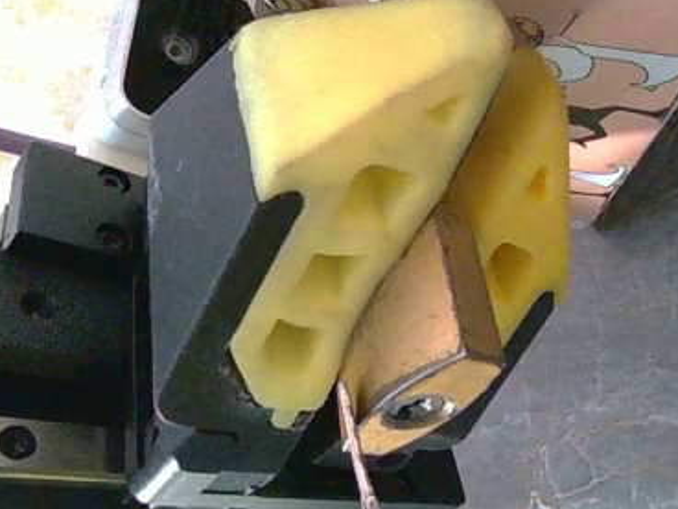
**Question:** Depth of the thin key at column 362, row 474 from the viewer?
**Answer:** 10.5 cm

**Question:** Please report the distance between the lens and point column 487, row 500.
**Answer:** 24.6 cm

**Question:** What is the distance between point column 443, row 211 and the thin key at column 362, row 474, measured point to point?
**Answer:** 4.0 cm

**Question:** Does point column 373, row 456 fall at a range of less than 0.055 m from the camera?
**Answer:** no

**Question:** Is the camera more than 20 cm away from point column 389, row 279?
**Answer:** no

